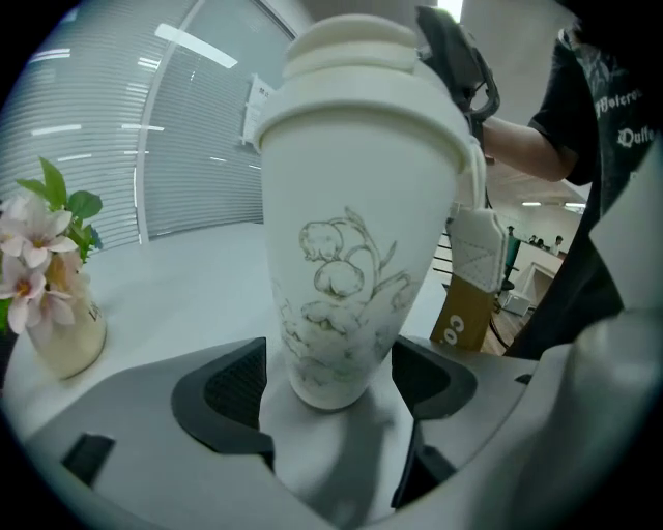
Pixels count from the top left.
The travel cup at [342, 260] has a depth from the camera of 4 centimetres.
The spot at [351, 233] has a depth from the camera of 4 centimetres.
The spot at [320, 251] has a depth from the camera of 4 centimetres.
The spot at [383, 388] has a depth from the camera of 12 centimetres.
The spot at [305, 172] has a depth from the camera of 3 centimetres.
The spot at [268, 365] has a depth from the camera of 13 centimetres.
